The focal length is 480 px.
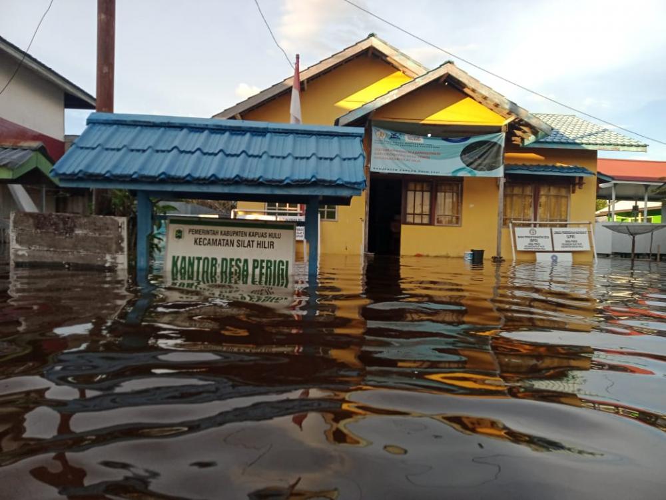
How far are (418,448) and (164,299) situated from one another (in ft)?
10.1

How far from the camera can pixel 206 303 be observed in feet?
13.2

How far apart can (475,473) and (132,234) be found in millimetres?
7029

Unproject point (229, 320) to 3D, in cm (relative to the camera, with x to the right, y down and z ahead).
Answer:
(-73, 49, 340)

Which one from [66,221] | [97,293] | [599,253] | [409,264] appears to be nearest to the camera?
[97,293]

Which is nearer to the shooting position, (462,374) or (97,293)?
(462,374)

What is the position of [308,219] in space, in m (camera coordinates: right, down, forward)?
(-0.27, -0.32, 5.13)

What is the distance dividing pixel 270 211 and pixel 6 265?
636 cm

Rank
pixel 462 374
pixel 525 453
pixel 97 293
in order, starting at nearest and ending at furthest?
1. pixel 525 453
2. pixel 462 374
3. pixel 97 293

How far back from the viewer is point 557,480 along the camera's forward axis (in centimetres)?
142

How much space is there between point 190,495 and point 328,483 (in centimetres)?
37

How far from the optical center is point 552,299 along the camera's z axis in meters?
5.30

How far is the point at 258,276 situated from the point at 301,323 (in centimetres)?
175

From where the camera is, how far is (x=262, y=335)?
302 cm

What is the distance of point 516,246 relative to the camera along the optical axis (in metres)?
13.8

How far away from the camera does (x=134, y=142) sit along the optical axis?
470cm

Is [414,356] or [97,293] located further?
[97,293]

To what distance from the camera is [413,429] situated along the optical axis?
1.73 meters

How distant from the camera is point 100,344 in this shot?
268 centimetres

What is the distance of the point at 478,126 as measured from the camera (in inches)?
512

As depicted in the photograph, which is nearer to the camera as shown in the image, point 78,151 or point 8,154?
point 78,151

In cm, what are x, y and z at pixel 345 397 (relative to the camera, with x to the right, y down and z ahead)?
(5, 61, 202)

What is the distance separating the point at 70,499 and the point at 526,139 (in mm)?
13993
